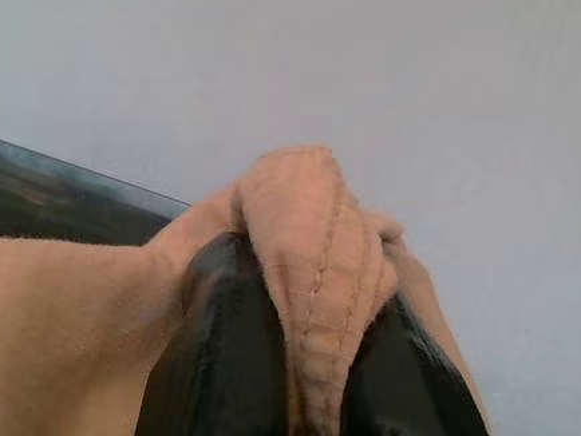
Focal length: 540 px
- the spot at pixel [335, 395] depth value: 2.5 inches
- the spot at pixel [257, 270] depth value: 2.8 inches
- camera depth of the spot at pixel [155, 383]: 2.4 inches
